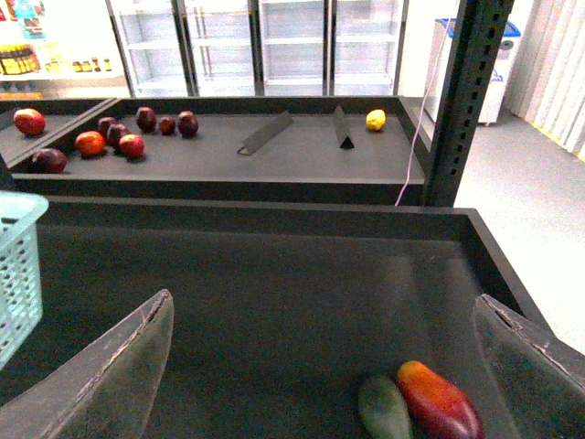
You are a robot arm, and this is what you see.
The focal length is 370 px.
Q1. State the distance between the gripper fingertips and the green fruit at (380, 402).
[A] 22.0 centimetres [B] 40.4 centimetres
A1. B

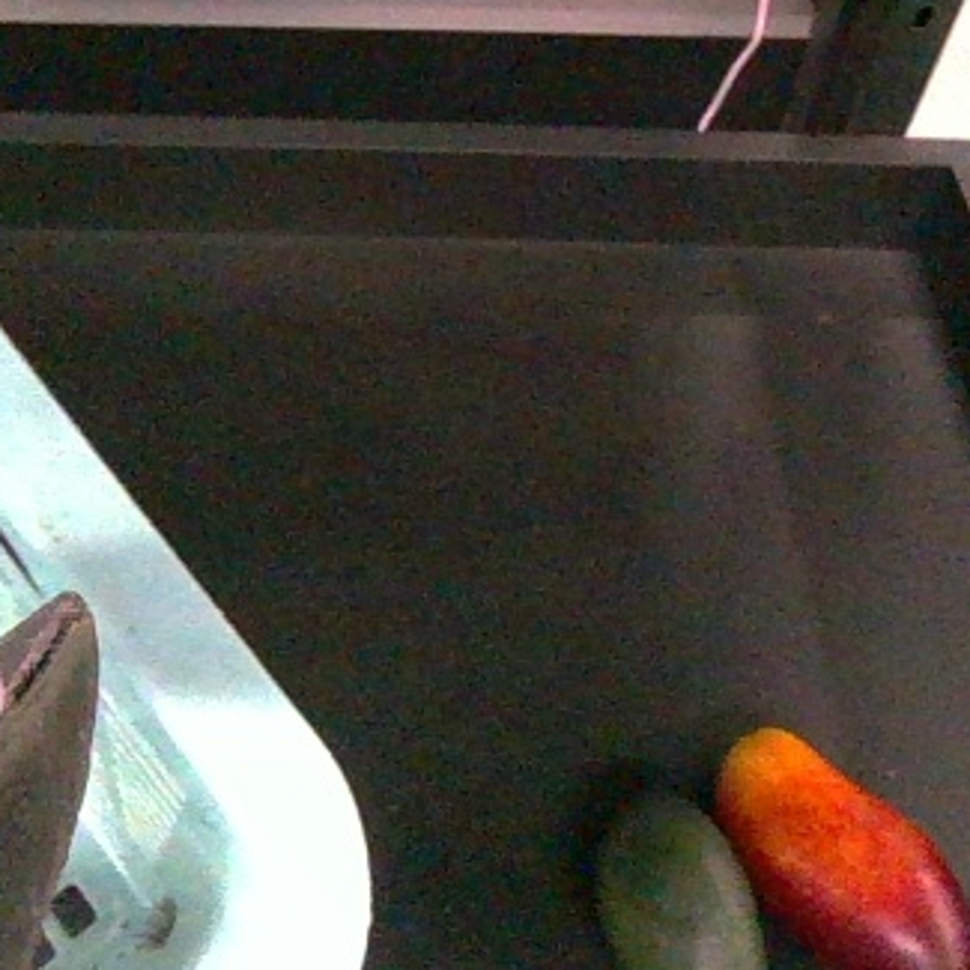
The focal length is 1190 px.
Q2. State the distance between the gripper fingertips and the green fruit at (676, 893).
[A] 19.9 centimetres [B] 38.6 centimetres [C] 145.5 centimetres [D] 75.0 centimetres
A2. B

